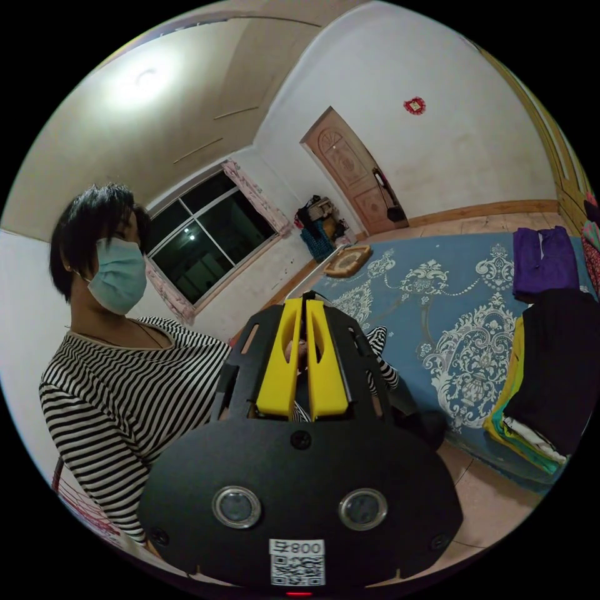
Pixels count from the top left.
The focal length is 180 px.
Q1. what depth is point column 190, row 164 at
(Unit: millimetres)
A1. The depth is 2620 millimetres.

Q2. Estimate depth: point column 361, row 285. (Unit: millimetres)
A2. Maybe 1173 millimetres.

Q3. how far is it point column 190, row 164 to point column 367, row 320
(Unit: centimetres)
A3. 451 centimetres

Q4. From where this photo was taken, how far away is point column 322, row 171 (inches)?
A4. Roughly 115 inches.

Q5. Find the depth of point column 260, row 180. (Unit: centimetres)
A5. Maybe 347 centimetres.

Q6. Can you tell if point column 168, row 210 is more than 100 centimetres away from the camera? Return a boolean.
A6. true

